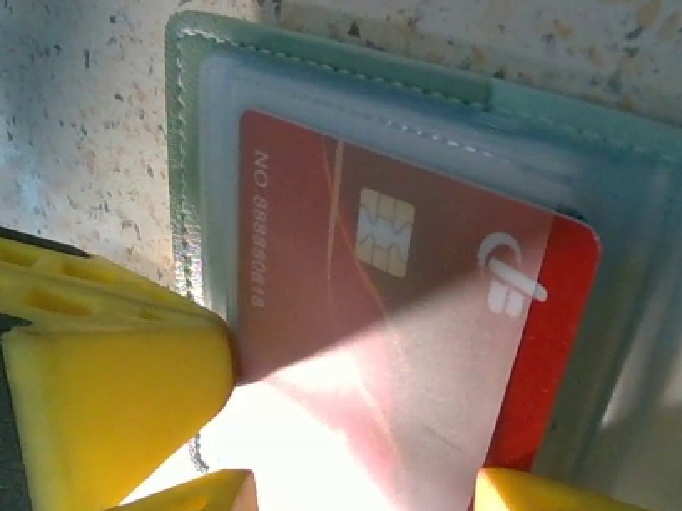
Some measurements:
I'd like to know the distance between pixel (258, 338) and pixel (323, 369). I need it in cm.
About 1.5 cm.
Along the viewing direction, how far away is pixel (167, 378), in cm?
Somewhere near 10.5 cm.
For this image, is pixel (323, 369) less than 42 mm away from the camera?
No
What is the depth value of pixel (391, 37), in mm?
Roughly 91 mm from the viewpoint.
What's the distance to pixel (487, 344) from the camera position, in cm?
I'd estimate 8.2 cm.
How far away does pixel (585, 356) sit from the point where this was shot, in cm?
It's about 7.7 cm away.
